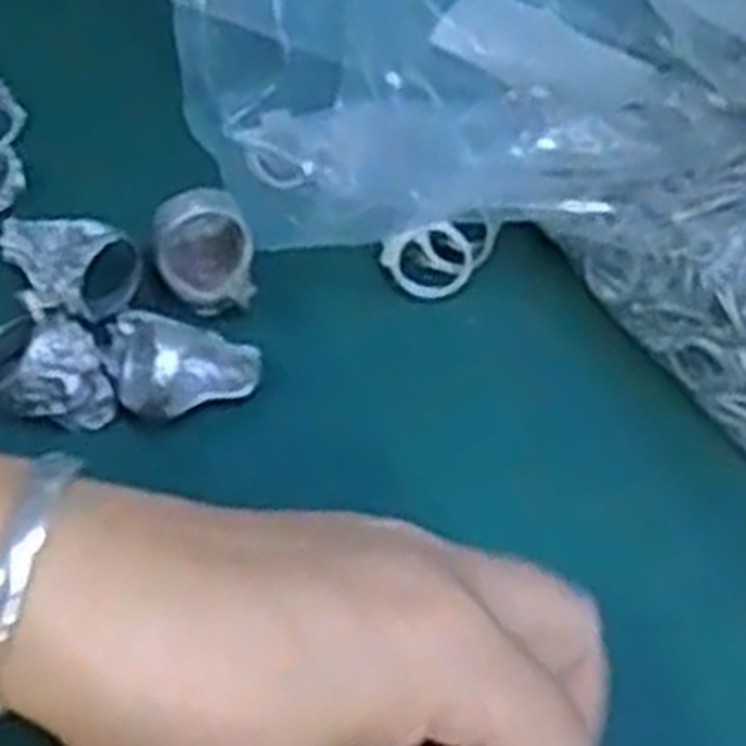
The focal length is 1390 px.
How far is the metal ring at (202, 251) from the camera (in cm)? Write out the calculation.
Endpoints: (202, 187), (202, 316)
True size ≈ 3.3 cm
Size in pixels = 316 - 187 = 129 px
Distance from the camera = focal length × true size / size in pixels = 1390 × 3.3 / 129 = 35.6 cm
